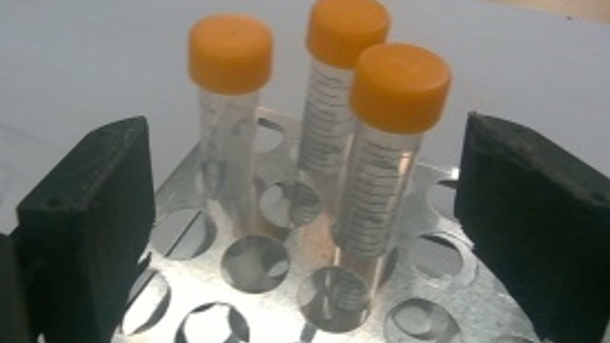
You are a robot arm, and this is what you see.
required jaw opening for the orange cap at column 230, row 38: 0.019 m.
